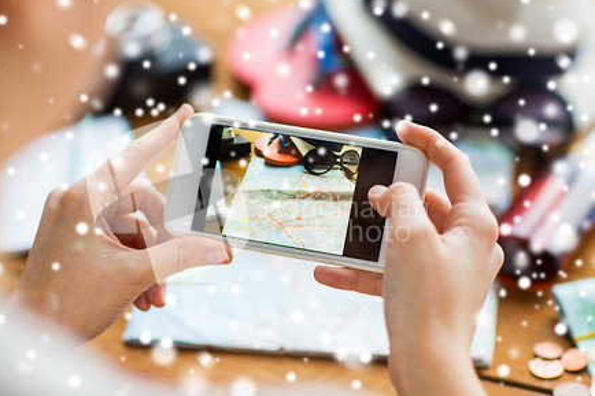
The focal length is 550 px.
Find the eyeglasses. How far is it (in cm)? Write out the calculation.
Position in the image: (503, 114)
Endpoints: (387, 103), (572, 124)
Size in the image = sqrt((572 - 387)**2 + (124 - 103)**2) = 186 px
True size ~ 13.3 cm
Distance from the camera = focal length * true size / size in the image = 550 * 13.3 / 186 = 39.3 cm
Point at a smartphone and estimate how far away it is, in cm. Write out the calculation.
Position in the image: (285, 188)
Endpoints: (173, 177), (422, 193)
Size in the image = sqrt((422 - 173)**2 + (193 - 177)**2) = 250 px
True size ~ 13.5 cm
Distance from the camera = focal length * true size / size in the image = 550 * 13.5 / 250 = 29.7 cm
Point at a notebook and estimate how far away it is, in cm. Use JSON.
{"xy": [44, 177], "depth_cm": 39.6}
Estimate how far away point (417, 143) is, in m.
0.294
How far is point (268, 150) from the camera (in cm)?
30.1
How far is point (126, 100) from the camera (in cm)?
41.6
